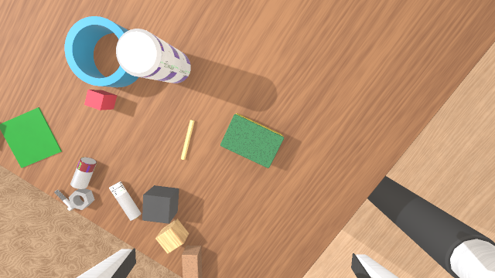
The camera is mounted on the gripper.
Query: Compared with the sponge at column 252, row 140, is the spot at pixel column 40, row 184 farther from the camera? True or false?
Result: True.
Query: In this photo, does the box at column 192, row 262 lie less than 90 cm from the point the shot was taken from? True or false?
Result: True.
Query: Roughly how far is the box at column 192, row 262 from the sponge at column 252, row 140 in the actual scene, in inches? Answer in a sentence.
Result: Taking depth into account, the box at column 192, row 262 and the sponge at column 252, row 140 are 9.5 in apart.
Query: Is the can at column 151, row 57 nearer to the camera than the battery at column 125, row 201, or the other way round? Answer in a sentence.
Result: Checking the battery at column 125, row 201 against the can at column 151, row 57, the one with less depth is the can.
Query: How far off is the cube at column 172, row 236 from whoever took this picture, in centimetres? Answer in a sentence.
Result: From the lens, the cube at column 172, row 236 is about 42.3 cm away.
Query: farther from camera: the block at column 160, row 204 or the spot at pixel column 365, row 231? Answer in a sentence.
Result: Between the block at column 160, row 204 and the spot at pixel column 365, row 231, the object deeper in the scene is the spot at pixel column 365, row 231.
